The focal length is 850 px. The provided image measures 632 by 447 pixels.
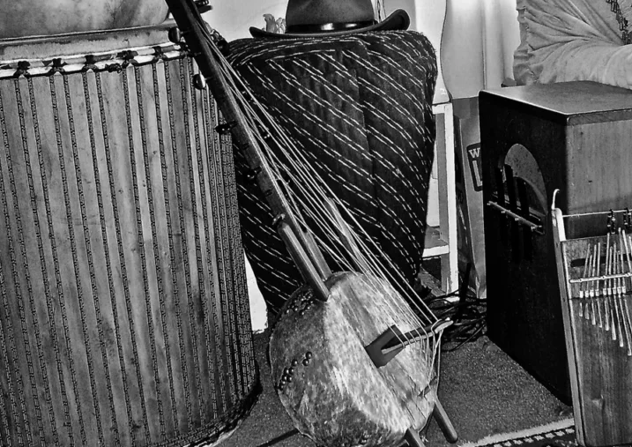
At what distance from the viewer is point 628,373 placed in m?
1.35

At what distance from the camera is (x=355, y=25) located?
164 cm

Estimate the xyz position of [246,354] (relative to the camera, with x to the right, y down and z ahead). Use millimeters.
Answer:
(-126, 239, 1566)

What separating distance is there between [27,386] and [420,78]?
87 centimetres

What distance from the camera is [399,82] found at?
5.09 ft

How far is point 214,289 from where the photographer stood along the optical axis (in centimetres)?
146

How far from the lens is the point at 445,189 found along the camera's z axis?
2020 mm

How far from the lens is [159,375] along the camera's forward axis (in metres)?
1.41

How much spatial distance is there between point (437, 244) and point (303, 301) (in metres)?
0.87

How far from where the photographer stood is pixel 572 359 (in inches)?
53.0

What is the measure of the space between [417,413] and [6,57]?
31.7 inches

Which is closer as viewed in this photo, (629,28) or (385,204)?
(385,204)

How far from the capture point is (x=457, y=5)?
2.53m

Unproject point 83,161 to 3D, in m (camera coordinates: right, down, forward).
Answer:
(-0.35, -0.09, 1.29)

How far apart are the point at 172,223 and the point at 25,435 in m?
0.43

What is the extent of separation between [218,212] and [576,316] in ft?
2.02

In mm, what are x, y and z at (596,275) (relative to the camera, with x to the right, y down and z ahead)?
(451, 84, 1347)

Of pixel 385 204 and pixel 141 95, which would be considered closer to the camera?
pixel 141 95

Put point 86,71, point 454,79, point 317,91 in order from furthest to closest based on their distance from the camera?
point 454,79, point 317,91, point 86,71

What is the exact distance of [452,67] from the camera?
101 inches

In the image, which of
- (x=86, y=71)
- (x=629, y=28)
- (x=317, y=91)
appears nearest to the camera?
(x=86, y=71)

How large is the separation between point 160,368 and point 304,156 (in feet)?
1.45

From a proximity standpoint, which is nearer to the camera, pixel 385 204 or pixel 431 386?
pixel 431 386
